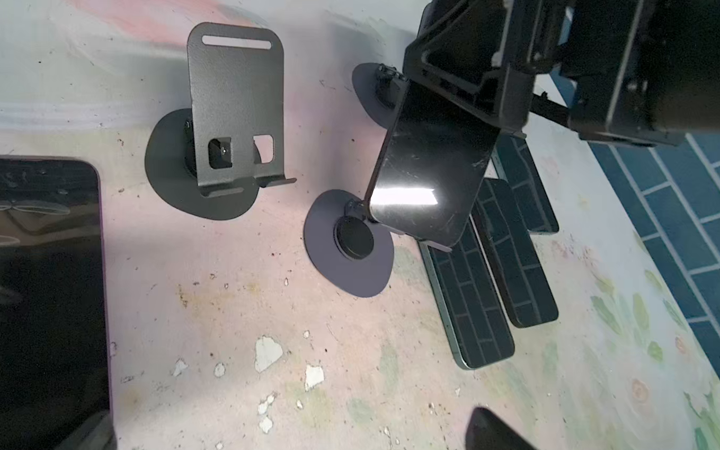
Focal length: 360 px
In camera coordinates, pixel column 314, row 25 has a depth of 375 mm.
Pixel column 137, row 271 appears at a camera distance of 191 mm.
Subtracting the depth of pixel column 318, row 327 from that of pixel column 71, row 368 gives -99 mm.
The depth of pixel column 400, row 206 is 229 mm.
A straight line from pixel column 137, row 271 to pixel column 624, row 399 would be 493 mm long.
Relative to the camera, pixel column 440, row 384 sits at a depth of 299 mm.
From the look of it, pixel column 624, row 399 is 440 mm from the camera.
